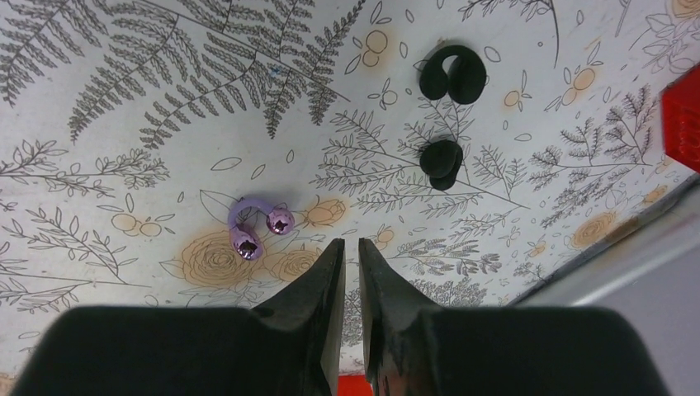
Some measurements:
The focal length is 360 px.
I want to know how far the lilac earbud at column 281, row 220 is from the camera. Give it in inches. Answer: 6.6 in
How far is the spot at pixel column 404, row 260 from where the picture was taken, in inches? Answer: 9.0 in
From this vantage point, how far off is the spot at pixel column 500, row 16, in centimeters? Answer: 14.2 cm
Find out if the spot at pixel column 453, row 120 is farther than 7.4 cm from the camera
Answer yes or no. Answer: yes
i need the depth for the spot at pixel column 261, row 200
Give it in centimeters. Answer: 16.3 cm
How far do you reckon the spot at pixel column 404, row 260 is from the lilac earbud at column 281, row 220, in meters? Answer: 0.095 m
